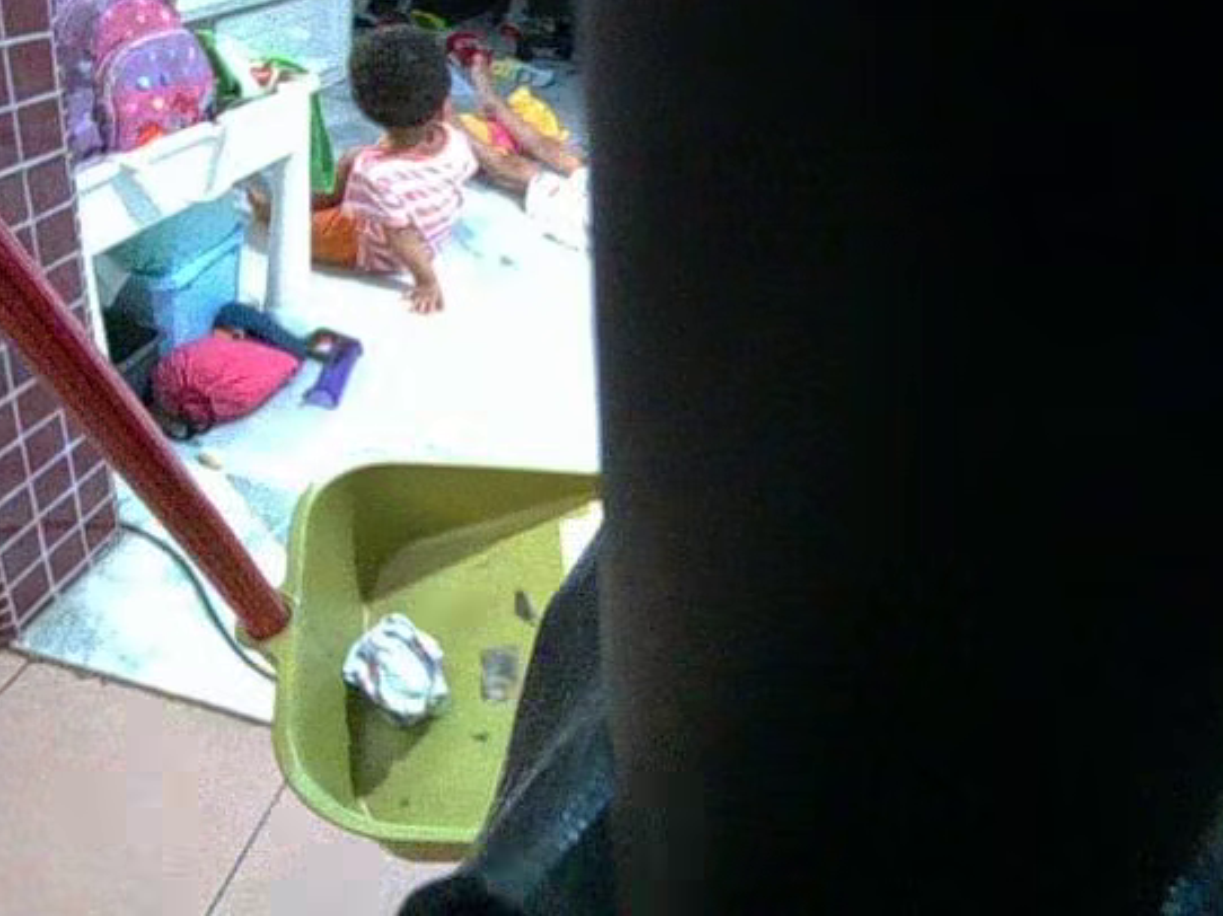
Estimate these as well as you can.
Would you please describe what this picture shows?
A yellow-green scoop with a red handle holds a crumpled white piece and some small bits, while a young child in a striped top sits on the floor behind it near bags and a white table, and a large dark shape blocks the right side.

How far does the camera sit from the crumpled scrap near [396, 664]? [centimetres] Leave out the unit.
52.0

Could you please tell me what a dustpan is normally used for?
A dustpan is normally used for collecting dirt and litter swept up from the floor.

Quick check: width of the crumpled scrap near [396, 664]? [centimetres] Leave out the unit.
6.2

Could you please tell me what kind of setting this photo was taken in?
It is an indoor space with a tiled floor and a brightly lit white floor area beyond it.

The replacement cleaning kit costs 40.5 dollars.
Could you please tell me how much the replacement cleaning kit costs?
The replacement cleaning kit costs 40.5 dollars.

